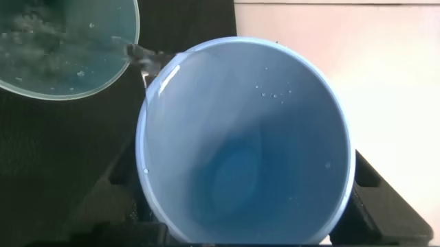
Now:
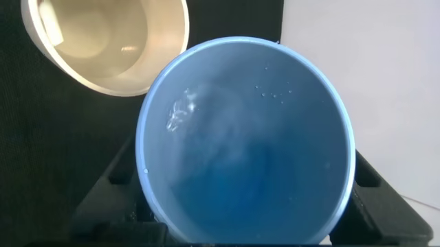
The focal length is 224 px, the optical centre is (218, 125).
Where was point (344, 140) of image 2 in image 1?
on the gripper
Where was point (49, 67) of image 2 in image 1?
out of view
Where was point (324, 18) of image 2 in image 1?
out of view
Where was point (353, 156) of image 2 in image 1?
on the gripper
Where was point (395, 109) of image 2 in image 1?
out of view
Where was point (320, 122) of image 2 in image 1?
on the gripper
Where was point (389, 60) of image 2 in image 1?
out of view
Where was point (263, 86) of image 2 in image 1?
moved
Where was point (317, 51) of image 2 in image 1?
out of view
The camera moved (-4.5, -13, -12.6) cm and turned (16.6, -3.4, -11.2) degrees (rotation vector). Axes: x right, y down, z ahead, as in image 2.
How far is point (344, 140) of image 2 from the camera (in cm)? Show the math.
Same point in image 1: it moves with the camera, so can't triangulate
Estimated depth: about 7.7 cm
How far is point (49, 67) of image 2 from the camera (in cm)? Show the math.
Same point in image 1: out of view, so can't triangulate
Estimated depth: about 17.6 cm
